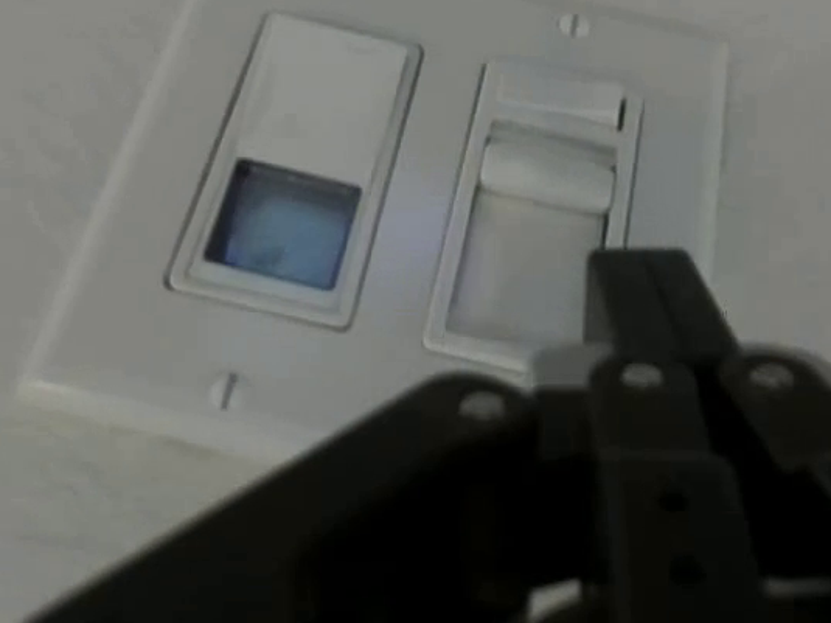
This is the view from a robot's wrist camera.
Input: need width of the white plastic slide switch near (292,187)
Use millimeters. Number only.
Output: 33
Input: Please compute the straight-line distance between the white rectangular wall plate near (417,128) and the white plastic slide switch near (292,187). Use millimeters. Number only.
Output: 28
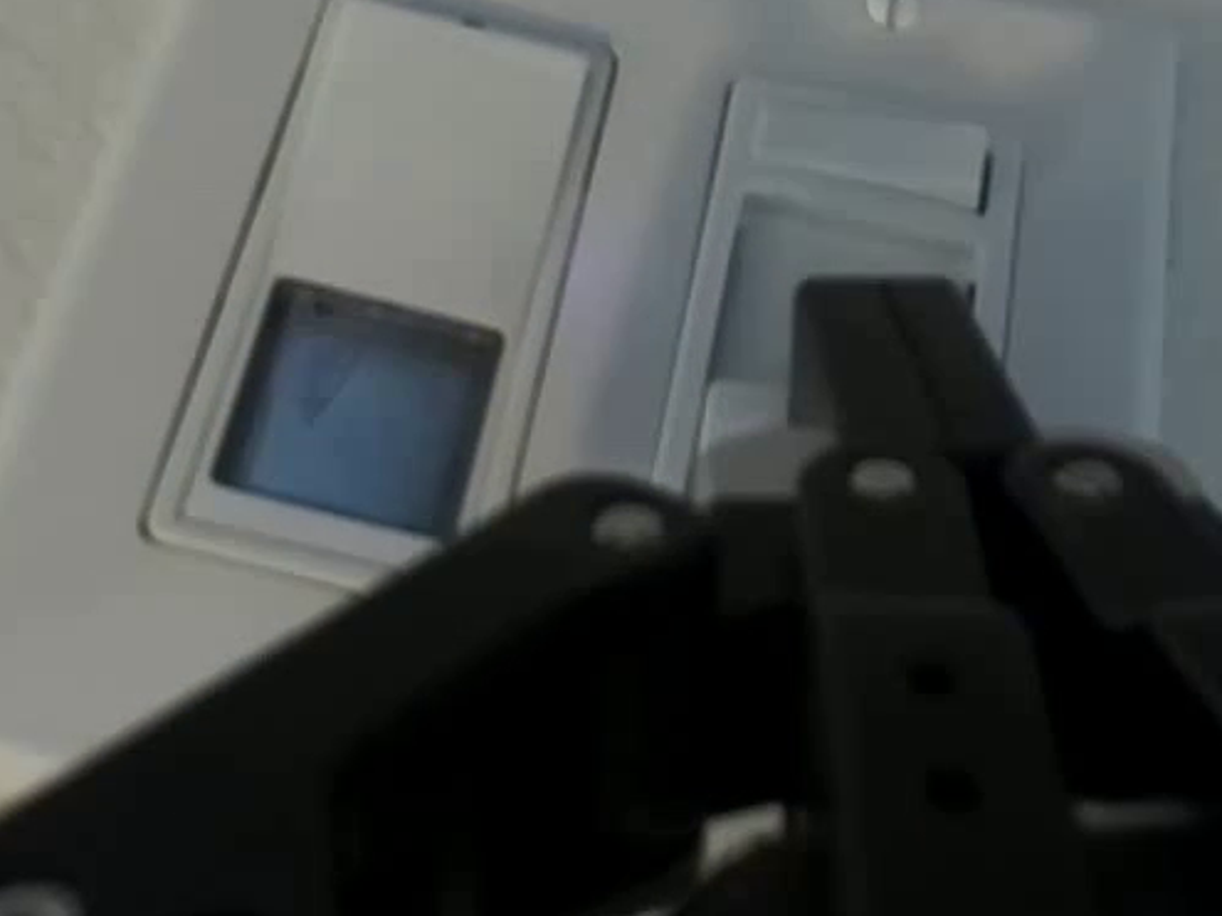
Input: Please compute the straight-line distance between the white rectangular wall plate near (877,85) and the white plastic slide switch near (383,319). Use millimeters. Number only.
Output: 64
